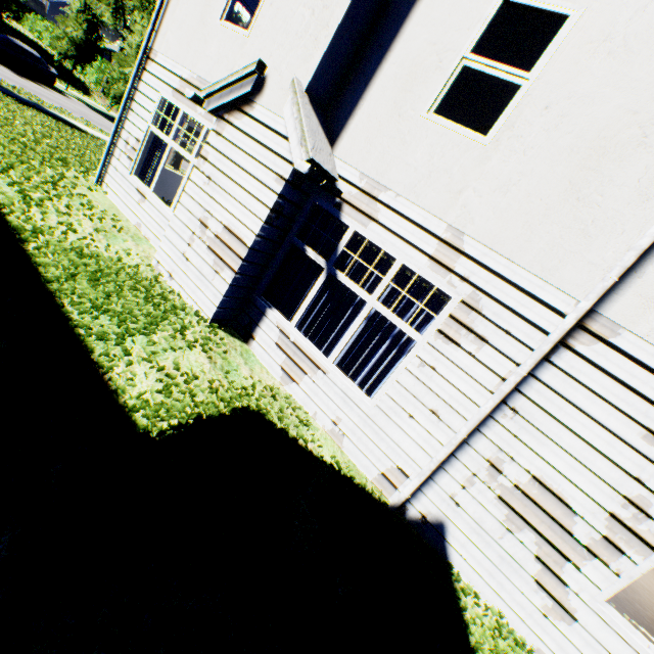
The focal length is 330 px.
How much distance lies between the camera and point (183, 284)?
5.93m

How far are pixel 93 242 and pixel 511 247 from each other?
673cm

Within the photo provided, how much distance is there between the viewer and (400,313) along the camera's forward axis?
4.90 metres

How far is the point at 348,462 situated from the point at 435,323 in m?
2.39

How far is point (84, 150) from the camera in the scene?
11.7 m

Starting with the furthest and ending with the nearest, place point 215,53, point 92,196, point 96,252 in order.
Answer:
point 92,196 → point 215,53 → point 96,252

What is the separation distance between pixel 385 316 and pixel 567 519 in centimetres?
313

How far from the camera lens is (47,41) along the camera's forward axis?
42.7m

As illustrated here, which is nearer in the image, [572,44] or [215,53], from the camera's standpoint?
[572,44]

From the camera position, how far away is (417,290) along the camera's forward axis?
4.79m

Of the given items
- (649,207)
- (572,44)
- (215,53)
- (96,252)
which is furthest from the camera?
(215,53)

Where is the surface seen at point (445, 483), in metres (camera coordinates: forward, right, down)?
(4.27, 1.54, 2.05)

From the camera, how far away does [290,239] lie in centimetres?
556

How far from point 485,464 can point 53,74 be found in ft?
121

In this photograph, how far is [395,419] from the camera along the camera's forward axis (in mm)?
4602

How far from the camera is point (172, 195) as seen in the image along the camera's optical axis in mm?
11094

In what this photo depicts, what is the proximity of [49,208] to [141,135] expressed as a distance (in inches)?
115

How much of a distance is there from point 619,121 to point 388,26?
131 inches

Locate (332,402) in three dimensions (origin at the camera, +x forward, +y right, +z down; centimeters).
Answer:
(509, 9, 117)

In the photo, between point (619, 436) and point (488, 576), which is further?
point (488, 576)

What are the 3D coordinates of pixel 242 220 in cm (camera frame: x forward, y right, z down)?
(524, -135, -171)

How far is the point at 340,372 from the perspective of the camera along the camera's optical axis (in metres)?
5.07

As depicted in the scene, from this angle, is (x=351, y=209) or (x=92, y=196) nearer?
(x=351, y=209)
